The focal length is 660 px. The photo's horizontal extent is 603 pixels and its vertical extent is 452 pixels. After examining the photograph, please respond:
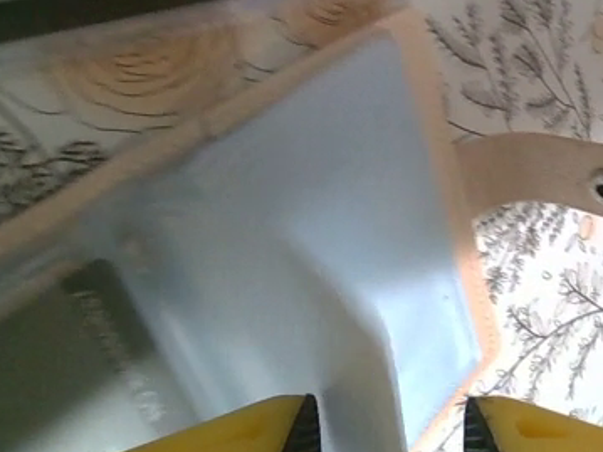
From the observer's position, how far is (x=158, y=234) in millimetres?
110

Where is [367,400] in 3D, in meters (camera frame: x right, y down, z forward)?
(0.012, 0.031, 0.118)

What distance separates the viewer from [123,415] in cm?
10.9

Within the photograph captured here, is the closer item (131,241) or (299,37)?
(131,241)

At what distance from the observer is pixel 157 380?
11.2 cm

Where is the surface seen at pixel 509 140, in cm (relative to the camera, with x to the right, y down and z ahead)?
(5.6, -2.3, 17.0)

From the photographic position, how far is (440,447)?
0.185 metres

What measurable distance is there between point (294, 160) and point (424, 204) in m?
0.038

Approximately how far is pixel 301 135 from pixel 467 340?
79 millimetres

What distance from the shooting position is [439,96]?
0.512ft

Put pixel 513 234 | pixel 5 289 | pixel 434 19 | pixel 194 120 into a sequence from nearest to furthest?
pixel 5 289 < pixel 194 120 < pixel 434 19 < pixel 513 234

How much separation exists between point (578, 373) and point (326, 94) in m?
0.163

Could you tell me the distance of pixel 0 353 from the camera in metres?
0.096

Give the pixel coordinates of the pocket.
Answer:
[343, 288]

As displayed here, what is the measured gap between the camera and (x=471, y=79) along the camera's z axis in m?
0.166

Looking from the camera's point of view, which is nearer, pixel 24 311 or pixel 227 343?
pixel 24 311

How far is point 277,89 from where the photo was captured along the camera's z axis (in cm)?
12.8
